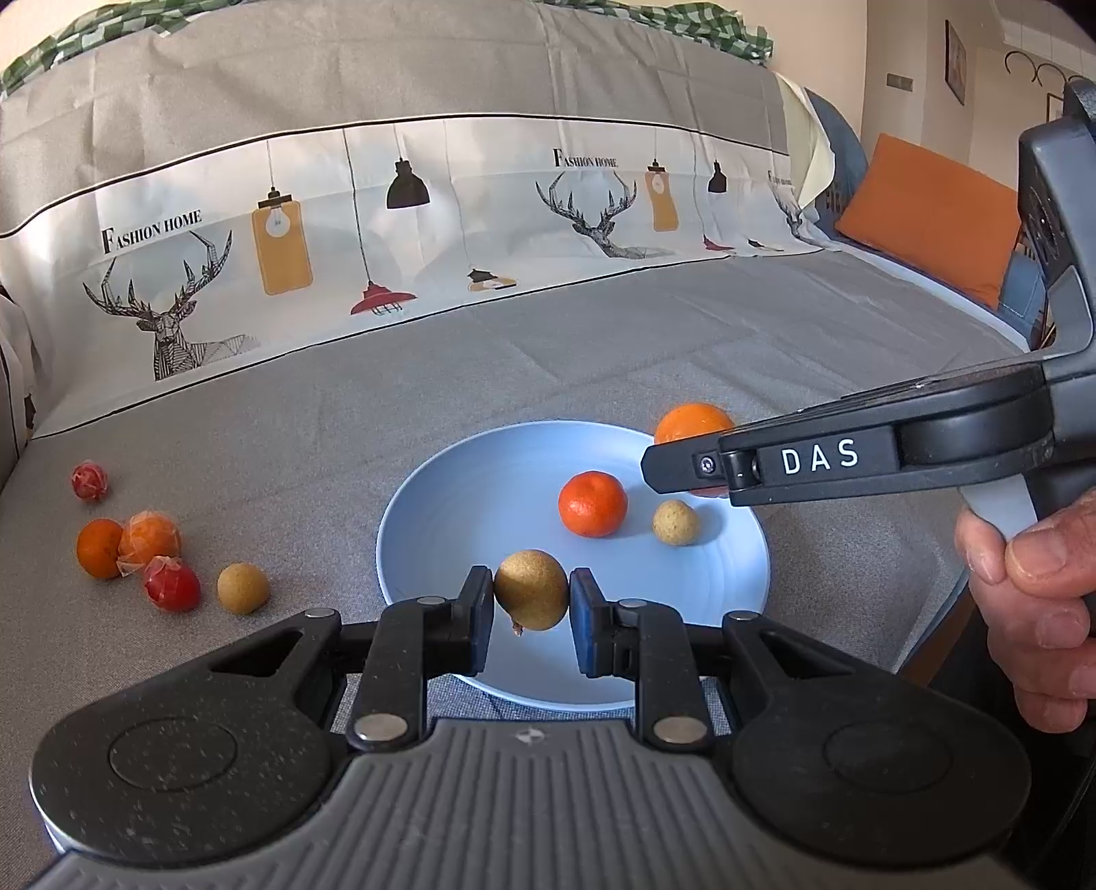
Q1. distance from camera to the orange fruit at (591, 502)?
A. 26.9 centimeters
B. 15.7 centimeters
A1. A

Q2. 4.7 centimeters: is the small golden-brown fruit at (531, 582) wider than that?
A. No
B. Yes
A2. A

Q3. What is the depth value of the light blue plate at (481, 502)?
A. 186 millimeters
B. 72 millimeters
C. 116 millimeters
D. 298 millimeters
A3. D

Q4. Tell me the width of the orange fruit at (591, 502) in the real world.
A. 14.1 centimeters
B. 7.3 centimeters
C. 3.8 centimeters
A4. C

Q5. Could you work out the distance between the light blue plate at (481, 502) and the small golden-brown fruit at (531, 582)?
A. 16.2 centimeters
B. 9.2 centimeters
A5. A

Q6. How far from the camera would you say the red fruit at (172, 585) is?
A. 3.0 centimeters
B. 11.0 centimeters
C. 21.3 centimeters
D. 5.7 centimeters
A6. C

